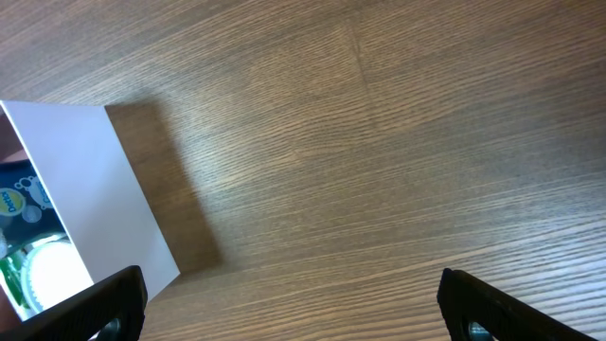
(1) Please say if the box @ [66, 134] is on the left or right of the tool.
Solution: Left
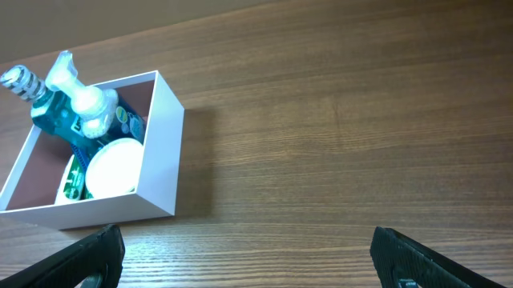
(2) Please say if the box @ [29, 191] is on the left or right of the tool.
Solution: Left
